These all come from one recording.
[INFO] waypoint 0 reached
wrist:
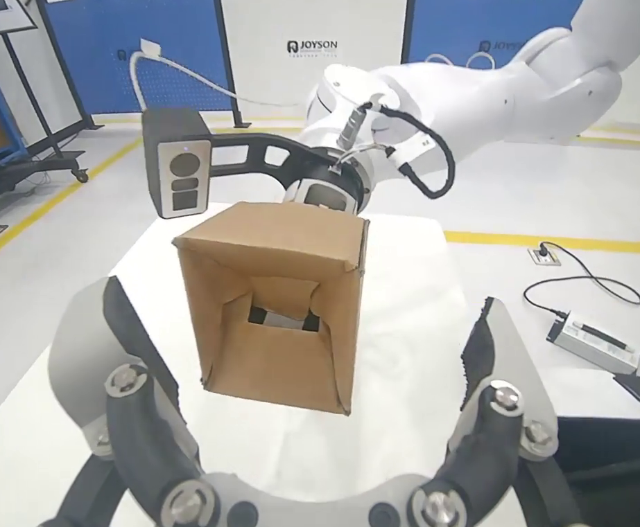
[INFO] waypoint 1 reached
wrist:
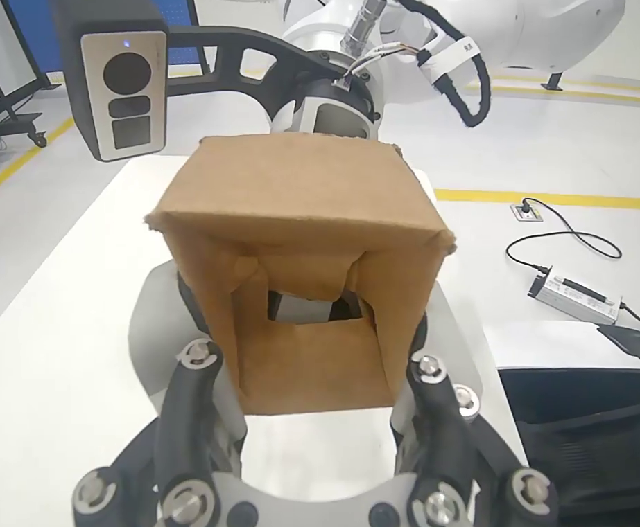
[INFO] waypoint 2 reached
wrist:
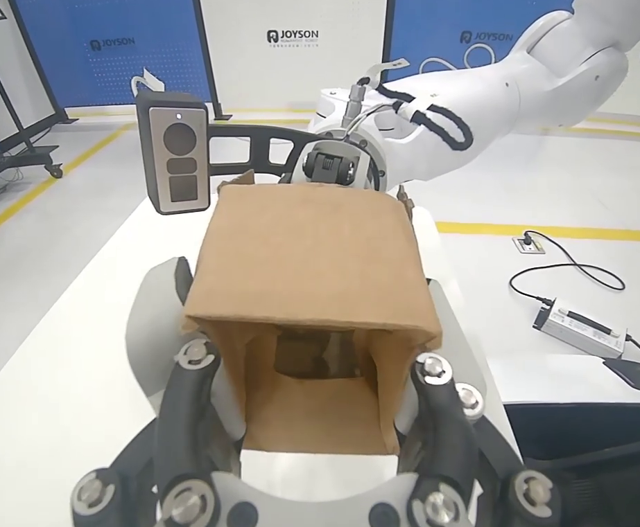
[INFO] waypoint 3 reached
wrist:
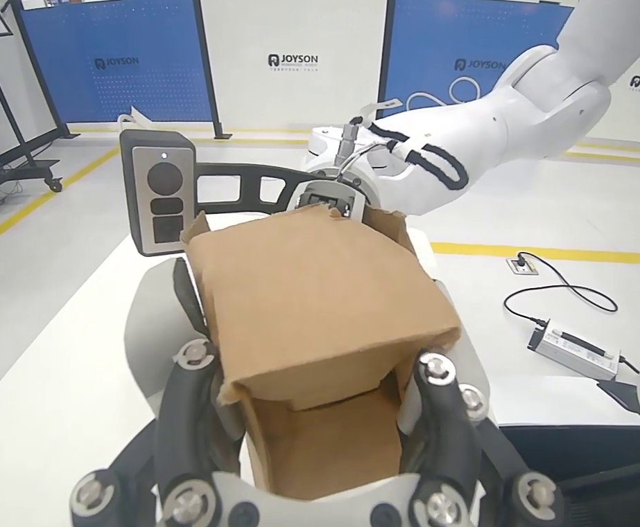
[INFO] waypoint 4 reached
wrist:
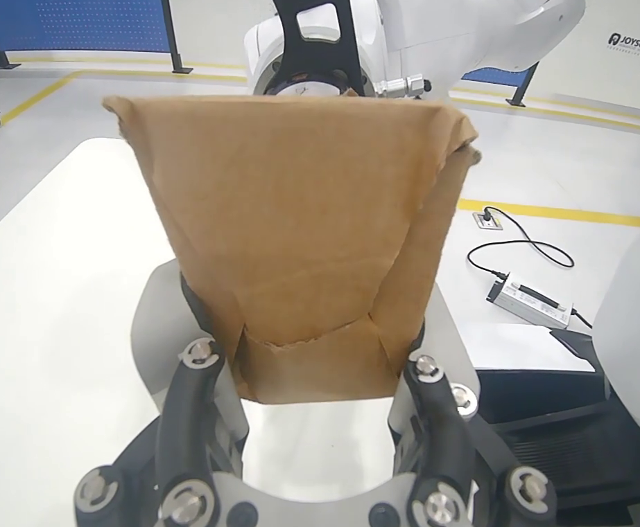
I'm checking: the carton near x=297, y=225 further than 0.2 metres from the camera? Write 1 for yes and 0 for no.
0
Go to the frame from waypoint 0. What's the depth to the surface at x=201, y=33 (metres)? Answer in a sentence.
The photo places the surface at x=201, y=33 at a depth of 2.69 metres.
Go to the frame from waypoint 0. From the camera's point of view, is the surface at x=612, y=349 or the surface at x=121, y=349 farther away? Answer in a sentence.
Measured from the camera, the farther of the surface at x=121, y=349 and the surface at x=612, y=349 is the surface at x=612, y=349.
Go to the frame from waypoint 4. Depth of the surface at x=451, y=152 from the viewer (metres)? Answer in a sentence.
The surface at x=451, y=152 appears at a camera distance of 0.07 metres.
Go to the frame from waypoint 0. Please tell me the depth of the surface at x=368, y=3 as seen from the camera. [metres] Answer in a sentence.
Judging by eye, the surface at x=368, y=3 is 2.44 metres from the camera.
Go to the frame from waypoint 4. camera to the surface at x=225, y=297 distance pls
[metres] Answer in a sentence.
The surface at x=225, y=297 lies at roughly 0.10 metres from the camera.
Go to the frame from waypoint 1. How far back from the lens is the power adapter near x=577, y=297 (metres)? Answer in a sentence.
The distance from the camera to the power adapter near x=577, y=297 is 1.11 metres.
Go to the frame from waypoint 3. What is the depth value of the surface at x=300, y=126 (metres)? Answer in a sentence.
The surface at x=300, y=126 has a depth from the camera of 3.06 metres.
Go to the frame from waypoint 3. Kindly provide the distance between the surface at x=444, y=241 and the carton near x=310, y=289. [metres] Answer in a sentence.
The straight-line distance between the surface at x=444, y=241 and the carton near x=310, y=289 is 1.83 metres.
